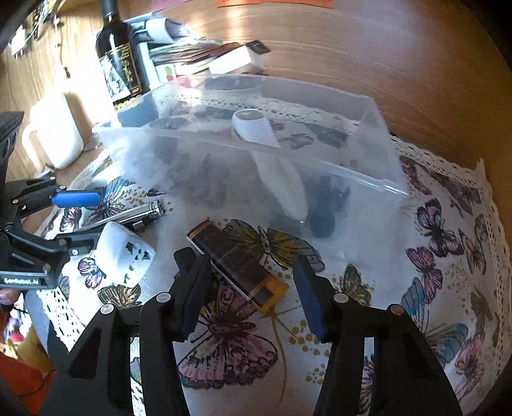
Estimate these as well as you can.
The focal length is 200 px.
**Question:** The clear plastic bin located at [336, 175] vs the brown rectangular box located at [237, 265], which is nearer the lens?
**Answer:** It's the clear plastic bin.

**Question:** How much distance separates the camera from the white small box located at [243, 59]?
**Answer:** 0.235 metres or so.

